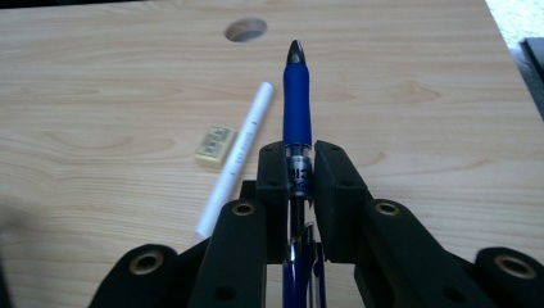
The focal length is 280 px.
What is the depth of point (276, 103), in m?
0.24
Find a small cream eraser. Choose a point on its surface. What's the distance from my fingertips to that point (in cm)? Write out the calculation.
Where the fingertips would meet: pixel (293, 169), depth ≈ 11.2 cm
Small cream eraser: pixel (214, 146), depth ≈ 20.9 cm
Ahead = object depth − fingertip depth = 20.9 − 11.2 = 9.7 cm
Right of the fingertips ≈ -5.1 cm
Down from the fingertips ≈ -1.2 cm
Distance = √(ahead² + right² + down²) = √(9.7² + (-5.1)² + (-1.2)²) = 11.0 cm
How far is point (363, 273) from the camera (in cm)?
7.3
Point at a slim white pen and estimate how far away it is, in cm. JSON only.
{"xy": [227, 181], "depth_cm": 19.2}
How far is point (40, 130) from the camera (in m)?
0.27
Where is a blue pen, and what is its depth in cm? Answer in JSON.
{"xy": [303, 265], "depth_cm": 9.0}
